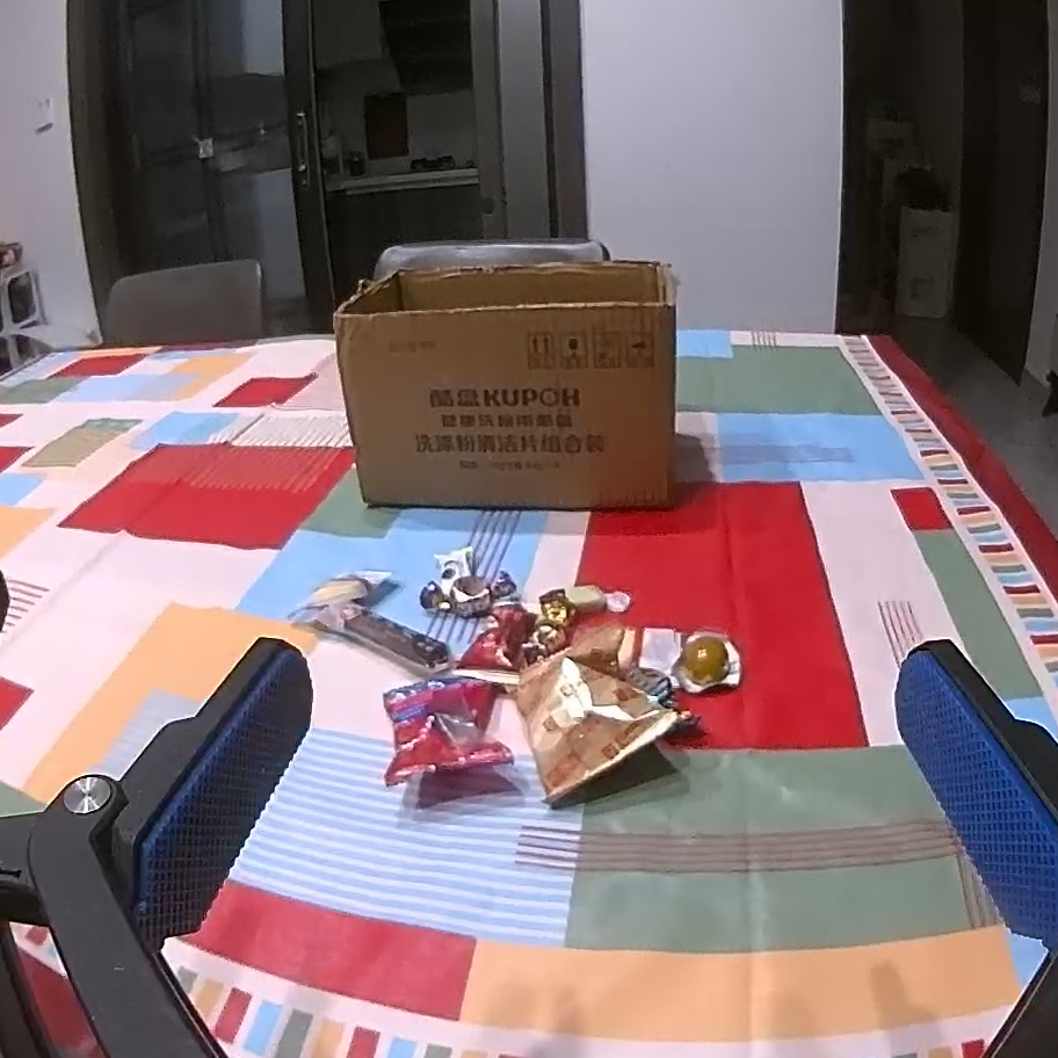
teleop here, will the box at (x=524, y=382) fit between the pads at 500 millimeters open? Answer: yes
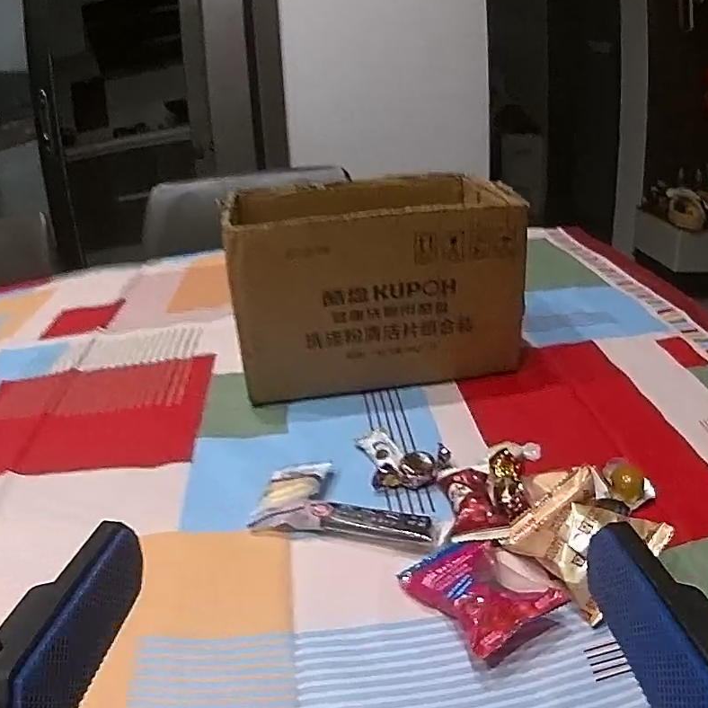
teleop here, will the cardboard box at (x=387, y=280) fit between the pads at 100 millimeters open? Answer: no
